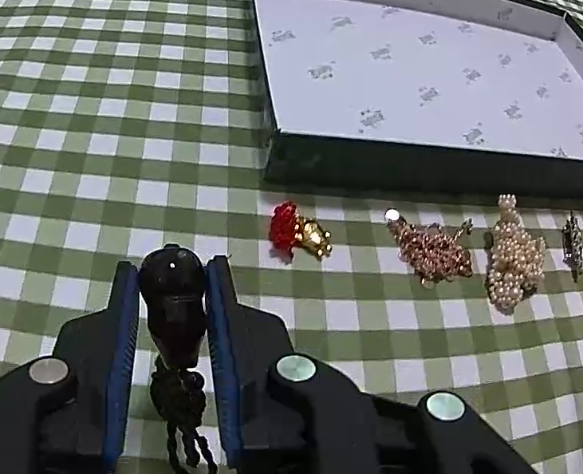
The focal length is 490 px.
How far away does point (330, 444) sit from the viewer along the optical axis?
6.9cm

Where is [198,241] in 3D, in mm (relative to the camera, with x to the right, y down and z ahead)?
(-41, 2, 217)

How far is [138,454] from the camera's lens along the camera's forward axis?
0.161 meters

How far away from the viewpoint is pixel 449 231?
0.254 m

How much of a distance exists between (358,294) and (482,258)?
0.258ft

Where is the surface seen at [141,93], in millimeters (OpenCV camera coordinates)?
(-85, -82, 263)

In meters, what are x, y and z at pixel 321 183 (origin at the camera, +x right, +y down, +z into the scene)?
(0.015, -0.027, 0.249)

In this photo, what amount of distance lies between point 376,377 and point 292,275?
5.9 centimetres

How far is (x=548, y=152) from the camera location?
1.030ft

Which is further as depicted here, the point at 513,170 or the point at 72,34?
the point at 72,34

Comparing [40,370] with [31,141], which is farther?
[31,141]

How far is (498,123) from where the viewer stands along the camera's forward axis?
317mm

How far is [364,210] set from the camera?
9.80 inches

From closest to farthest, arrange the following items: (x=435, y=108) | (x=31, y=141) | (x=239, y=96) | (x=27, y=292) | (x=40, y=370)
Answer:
(x=40, y=370) → (x=27, y=292) → (x=31, y=141) → (x=239, y=96) → (x=435, y=108)

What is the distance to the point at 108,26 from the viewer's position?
0.968 ft

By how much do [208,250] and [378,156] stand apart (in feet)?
0.304

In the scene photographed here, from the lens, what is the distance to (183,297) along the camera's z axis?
11.7 cm

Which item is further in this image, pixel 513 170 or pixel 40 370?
pixel 513 170

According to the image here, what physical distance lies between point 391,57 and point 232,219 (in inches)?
7.40

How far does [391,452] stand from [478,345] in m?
0.160

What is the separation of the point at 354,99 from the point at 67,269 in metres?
0.196

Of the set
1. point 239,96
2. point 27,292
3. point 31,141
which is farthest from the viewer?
point 239,96

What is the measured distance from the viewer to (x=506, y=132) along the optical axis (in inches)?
12.39
